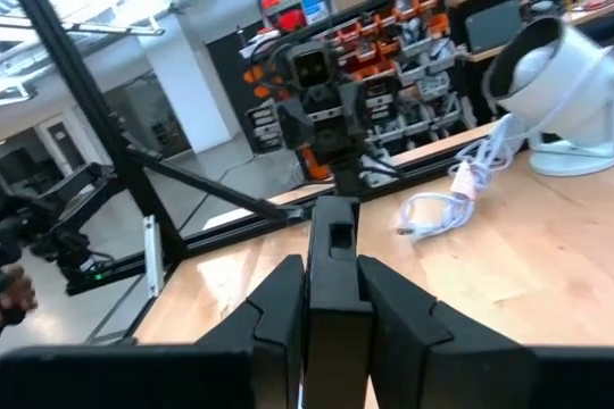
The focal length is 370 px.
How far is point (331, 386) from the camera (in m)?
0.086
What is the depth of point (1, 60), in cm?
414.4
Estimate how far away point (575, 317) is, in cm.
28.2
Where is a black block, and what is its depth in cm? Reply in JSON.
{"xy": [333, 267], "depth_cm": 9.3}
